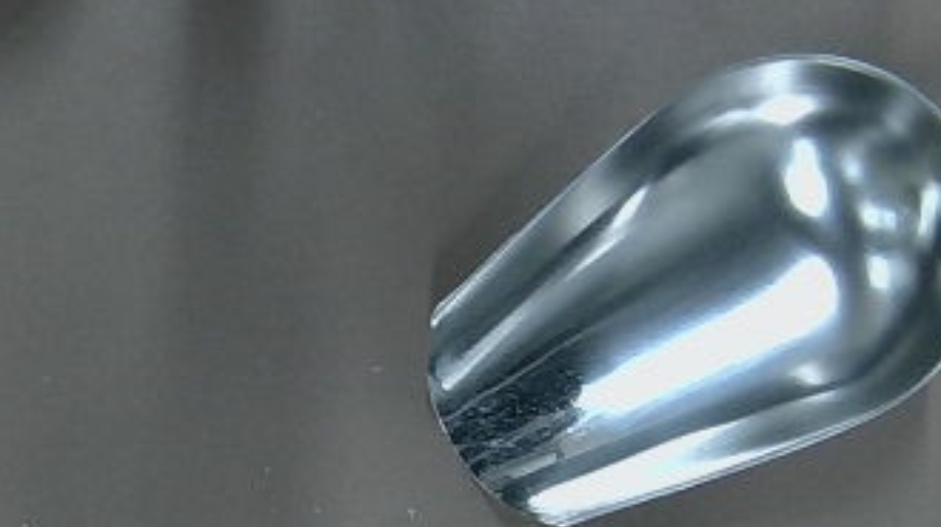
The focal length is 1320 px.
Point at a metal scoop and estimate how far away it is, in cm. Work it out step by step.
Location: (765, 266)
Opposite edges: (769, 62), (905, 394)
Size in pixels = sqrt((905 - 769)^2 + (394 - 62)^2) = 359 px
Actual size: about 9.3 cm
Distance = focal length * actual size / size in pixels = 1320 * 9.3 / 359 = 34.2 cm
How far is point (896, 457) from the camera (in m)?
0.37
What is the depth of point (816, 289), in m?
0.34
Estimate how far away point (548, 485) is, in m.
0.36
